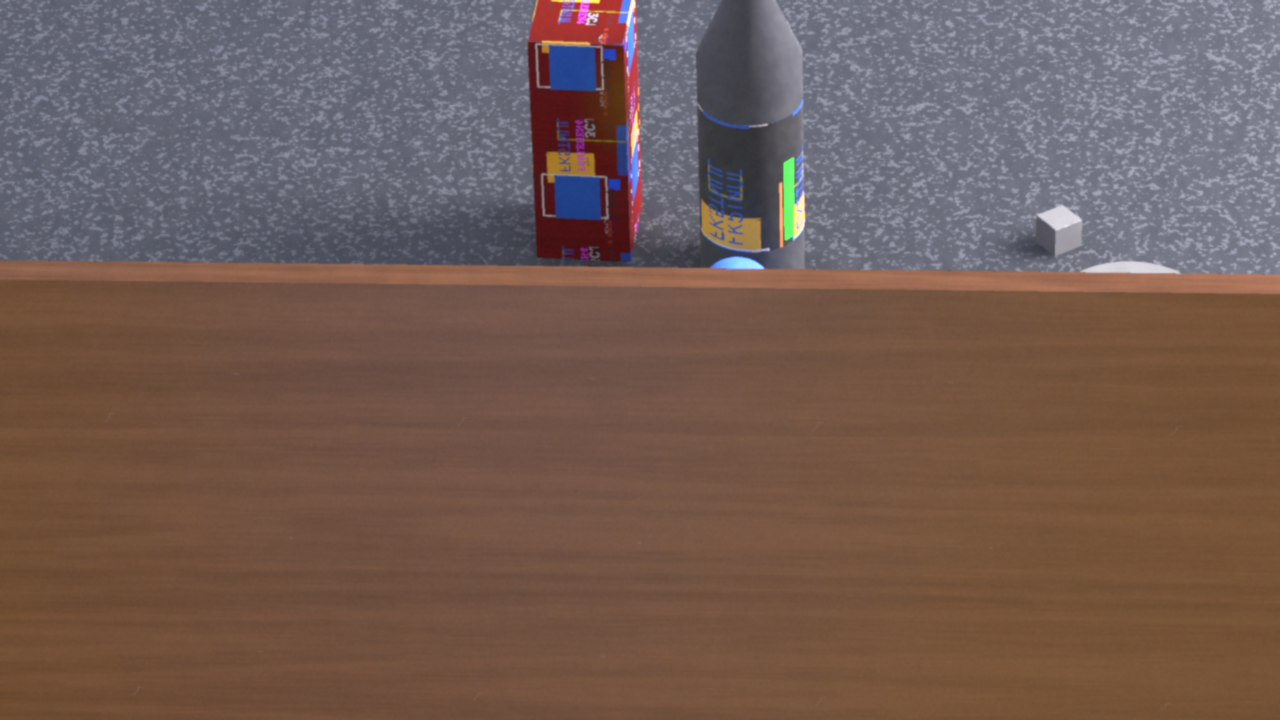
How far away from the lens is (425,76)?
169.62 inches

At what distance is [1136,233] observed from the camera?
4113 mm

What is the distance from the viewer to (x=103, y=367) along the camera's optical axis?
3.379 meters

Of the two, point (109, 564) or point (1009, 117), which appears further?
point (1009, 117)

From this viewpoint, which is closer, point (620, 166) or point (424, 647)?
point (424, 647)

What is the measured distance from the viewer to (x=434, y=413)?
3.385 m

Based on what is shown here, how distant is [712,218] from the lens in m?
4.034

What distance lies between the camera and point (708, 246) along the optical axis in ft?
13.302

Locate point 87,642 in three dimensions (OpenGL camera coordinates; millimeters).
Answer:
(-347, -177, -3507)

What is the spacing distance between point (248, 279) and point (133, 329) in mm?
80

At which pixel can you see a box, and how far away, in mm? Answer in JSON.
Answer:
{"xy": [585, 128], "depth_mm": 4034}

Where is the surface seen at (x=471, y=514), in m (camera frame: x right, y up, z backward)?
(-0.103, -0.095, -3.429)

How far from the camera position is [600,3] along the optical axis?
13.230 feet

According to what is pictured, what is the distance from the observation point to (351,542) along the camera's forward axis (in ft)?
11.311

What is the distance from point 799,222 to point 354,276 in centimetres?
76.7

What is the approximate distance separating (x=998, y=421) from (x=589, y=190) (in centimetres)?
76.2

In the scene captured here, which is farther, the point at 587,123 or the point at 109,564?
the point at 587,123

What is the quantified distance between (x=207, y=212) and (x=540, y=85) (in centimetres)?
30.5
